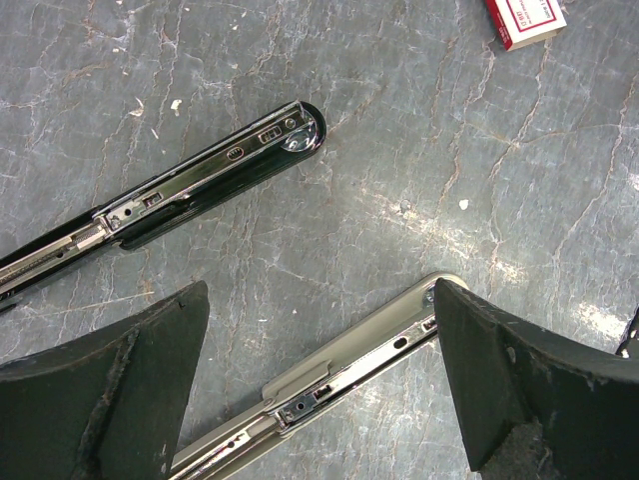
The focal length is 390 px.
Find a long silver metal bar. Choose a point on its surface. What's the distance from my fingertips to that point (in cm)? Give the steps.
Where the fingertips would meet: pixel (319, 292), depth ≈ 14.9 cm
Long silver metal bar: pixel (395, 330), depth ≈ 24.1 cm
Forward = object depth - fingertip depth = 24.1 - 14.9 = 9.2 cm
Right of the fingertips ≈ 4.5 cm
Down from the fingertips ≈ 3.5 cm
Straight-line distance = √(forward² + right² + down²) = √(9.2² + 4.5² + 3.5²) = 10.8 cm
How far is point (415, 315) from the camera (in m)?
0.245
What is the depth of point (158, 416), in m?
0.105
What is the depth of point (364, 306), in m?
0.264
